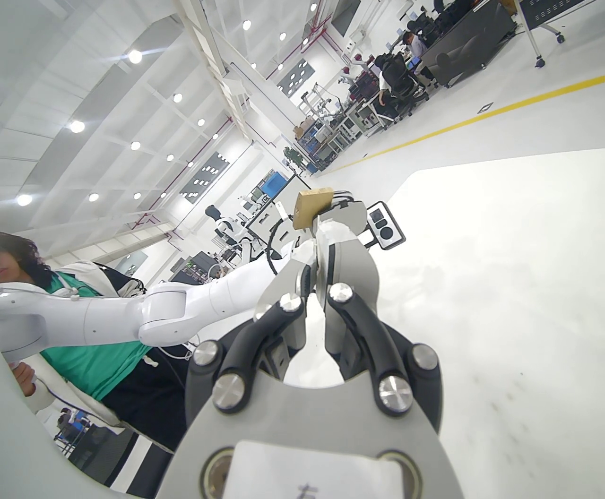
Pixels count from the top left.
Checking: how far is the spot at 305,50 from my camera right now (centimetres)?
608 centimetres.

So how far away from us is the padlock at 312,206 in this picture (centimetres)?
22 centimetres.

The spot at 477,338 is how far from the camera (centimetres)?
26 centimetres.

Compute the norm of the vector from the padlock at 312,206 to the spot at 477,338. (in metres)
0.25 metres.

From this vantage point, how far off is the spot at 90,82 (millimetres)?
2658 millimetres.

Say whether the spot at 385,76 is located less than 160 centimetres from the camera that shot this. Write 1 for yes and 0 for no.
0

